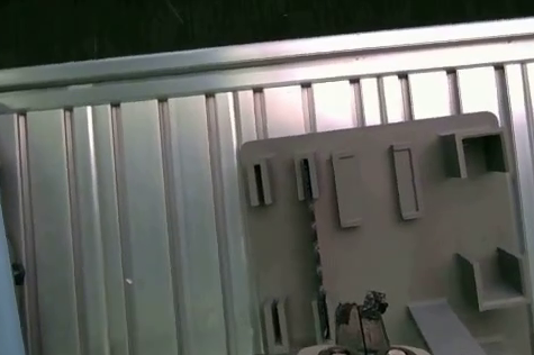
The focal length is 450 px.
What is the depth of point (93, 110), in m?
0.364
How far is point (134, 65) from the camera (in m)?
0.365
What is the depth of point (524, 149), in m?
0.361
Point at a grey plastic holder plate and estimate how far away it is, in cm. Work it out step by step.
Position in the image: (399, 207)
Edges: (252, 273), (517, 239)
Span in the image = sqrt((517 - 252)**2 + (273 - 239)**2) = 267 px
Physical span ~ 21.2 cm
Distance = focal length * physical span / span in the image = 450 * 21.2 / 267 = 35.7 cm
